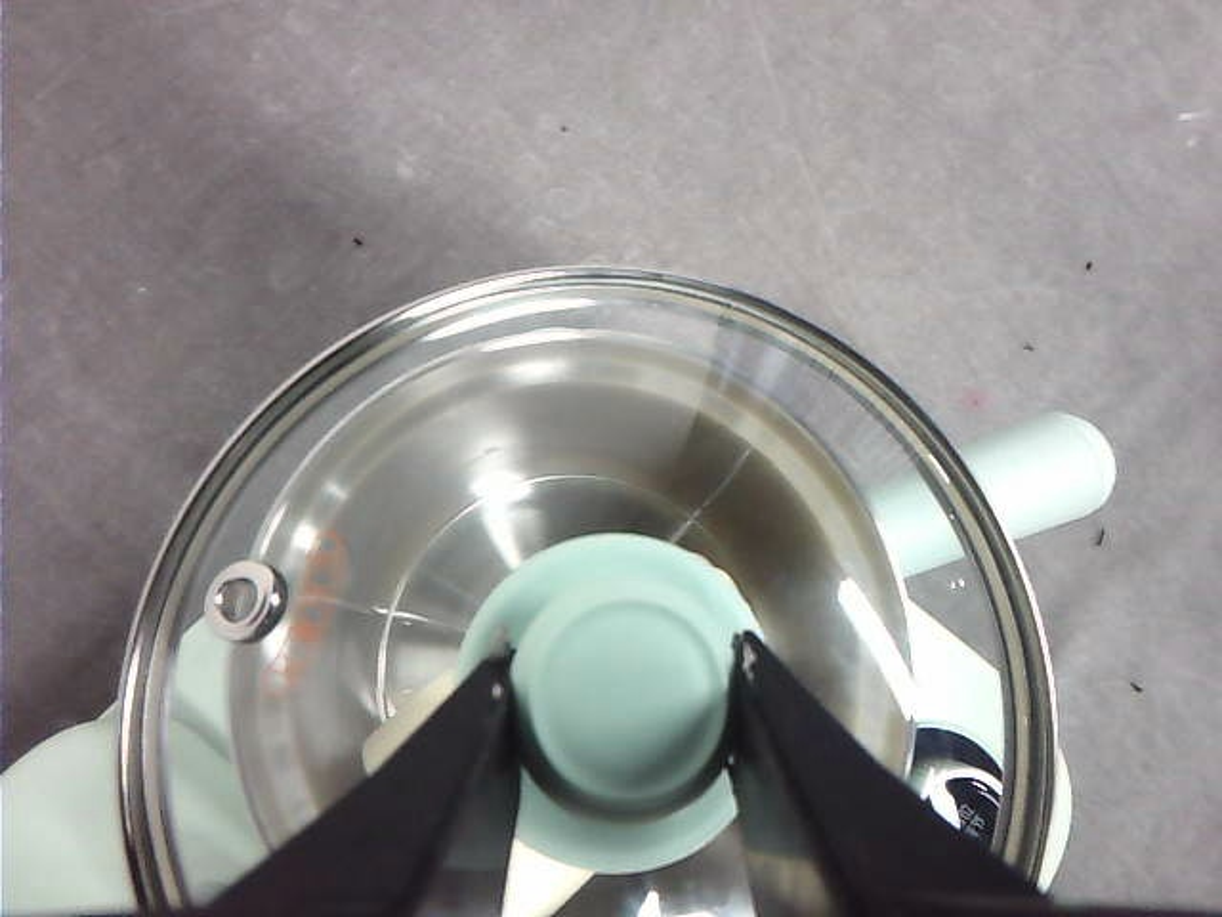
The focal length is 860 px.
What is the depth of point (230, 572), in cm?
14.6
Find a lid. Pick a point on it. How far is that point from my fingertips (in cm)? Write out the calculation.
Where the fingertips would meet: at (632, 667), depth ≈ 12.3 cm
Lid: at (604, 472), depth ≈ 17.9 cm
Forward = object depth - fingertip depth = 17.9 - 12.3 = 5.6 cm
Right of the fingertips ≈ -0.5 cm
Down from the fingertips ≈ -2.7 cm
Total distance = √(forward² + right² + down²) = √(5.6² + (-0.5)² + (-2.7)²) = 6.2 cm
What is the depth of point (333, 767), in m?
0.162
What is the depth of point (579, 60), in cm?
39.8
